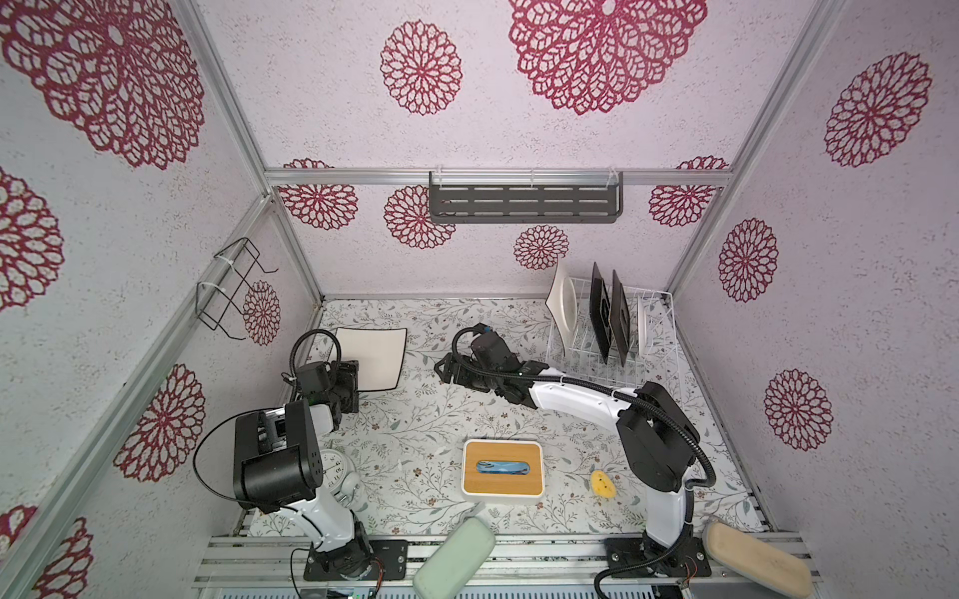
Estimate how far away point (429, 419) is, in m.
0.96
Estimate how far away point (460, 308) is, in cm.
120.5
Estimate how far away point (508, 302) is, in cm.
122.8
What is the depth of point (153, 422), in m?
0.64
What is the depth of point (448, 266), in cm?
119.6
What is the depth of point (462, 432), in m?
0.94
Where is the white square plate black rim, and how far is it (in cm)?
(561, 300), 97.3 cm
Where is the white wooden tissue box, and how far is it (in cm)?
(504, 468), 85.8 cm
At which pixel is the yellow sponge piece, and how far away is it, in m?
(600, 480), 0.839 m
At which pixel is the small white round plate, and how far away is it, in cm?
(642, 318), 99.8 cm
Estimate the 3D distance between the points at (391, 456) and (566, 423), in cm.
44.4
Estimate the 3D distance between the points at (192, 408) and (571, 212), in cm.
95.4
